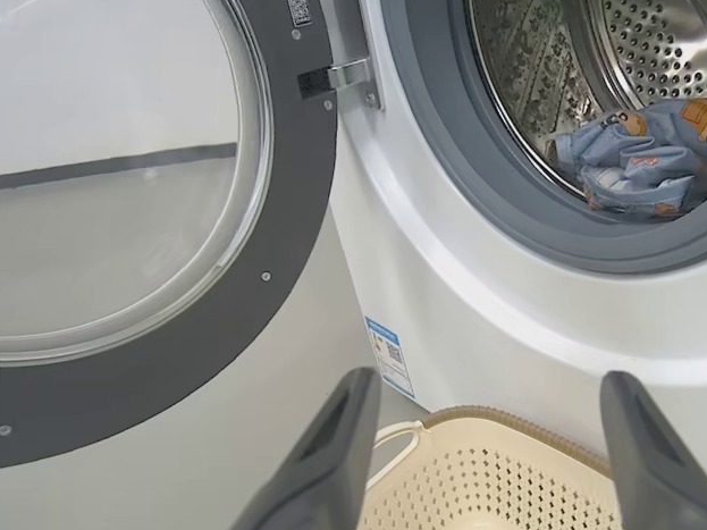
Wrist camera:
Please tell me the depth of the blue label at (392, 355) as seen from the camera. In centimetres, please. ~68.0 cm
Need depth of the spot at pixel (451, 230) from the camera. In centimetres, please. ~49.3 cm
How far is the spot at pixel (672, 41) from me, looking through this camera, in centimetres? ~56.0 cm
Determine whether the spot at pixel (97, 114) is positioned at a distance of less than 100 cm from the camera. Yes
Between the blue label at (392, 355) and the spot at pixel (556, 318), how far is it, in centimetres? ~28.6 cm
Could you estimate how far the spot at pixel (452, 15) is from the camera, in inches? ~17.4 in
